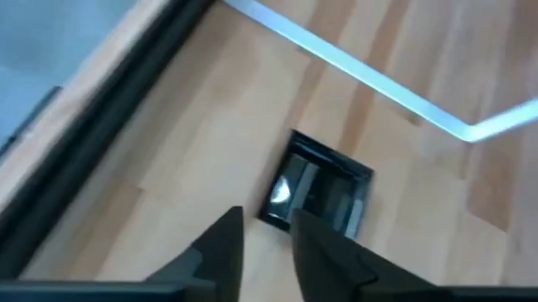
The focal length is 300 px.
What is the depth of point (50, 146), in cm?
14.4
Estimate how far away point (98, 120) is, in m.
0.160
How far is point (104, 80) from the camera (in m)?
0.160
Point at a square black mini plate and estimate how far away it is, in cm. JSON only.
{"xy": [321, 180], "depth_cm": 18.8}
